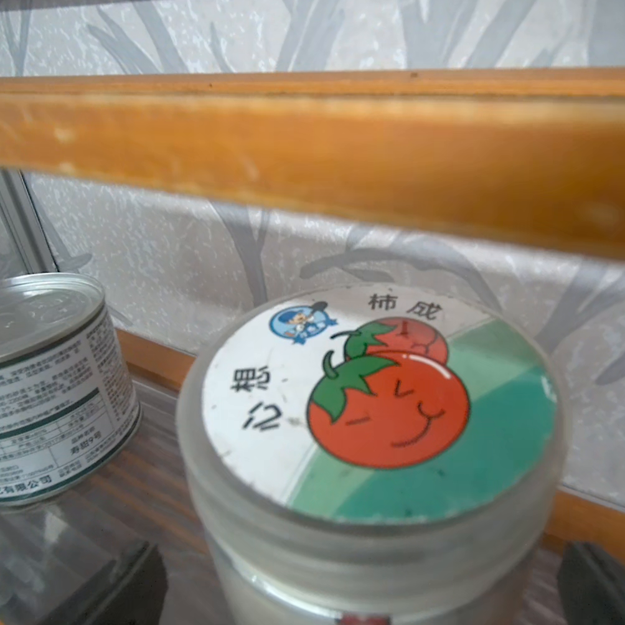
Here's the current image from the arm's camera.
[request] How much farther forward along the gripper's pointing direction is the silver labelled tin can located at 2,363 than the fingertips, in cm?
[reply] 6.1cm
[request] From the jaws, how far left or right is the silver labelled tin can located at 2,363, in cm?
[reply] Left by 12.7cm
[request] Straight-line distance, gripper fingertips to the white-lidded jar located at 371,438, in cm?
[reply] 3.4cm
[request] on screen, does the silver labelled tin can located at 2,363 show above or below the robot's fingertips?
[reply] Above
